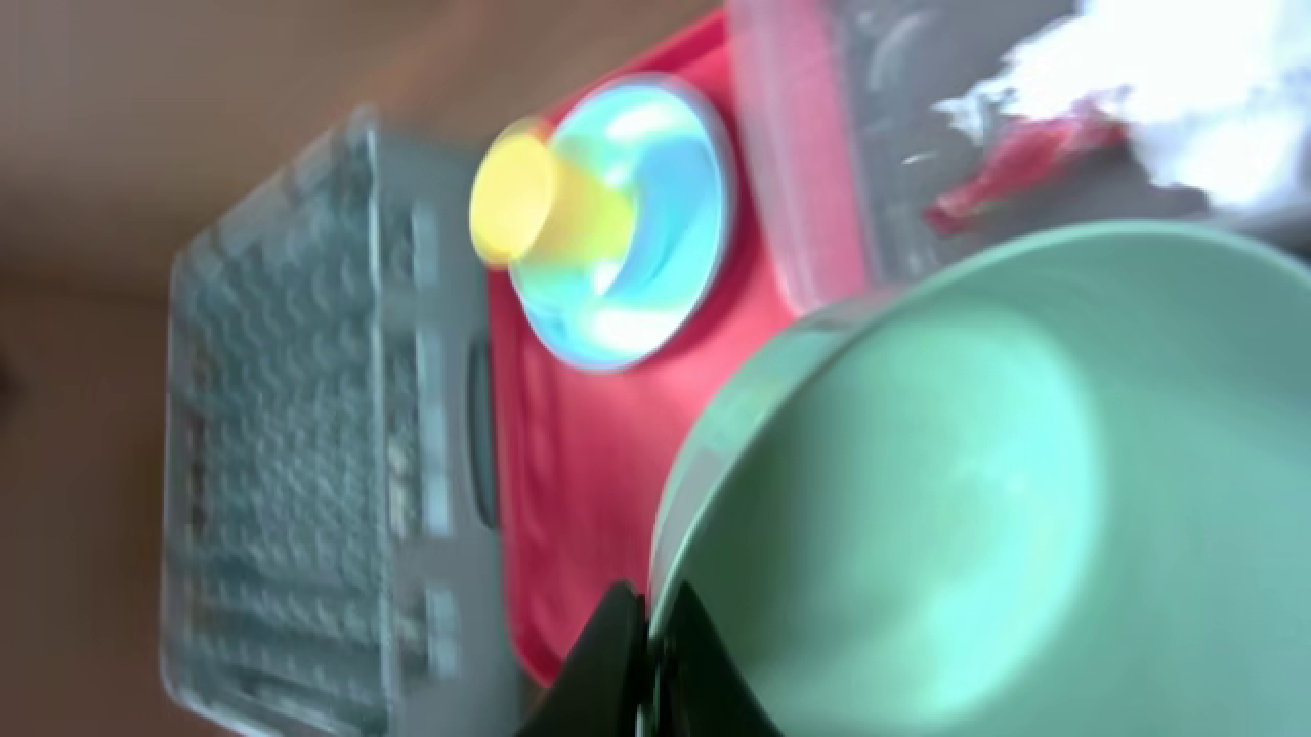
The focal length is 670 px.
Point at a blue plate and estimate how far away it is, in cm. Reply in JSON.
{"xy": [640, 132], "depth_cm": 43.2}
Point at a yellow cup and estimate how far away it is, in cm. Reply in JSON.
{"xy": [554, 222], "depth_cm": 37.9}
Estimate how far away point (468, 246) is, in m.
0.53
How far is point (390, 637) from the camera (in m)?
0.44
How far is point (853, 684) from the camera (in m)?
0.13
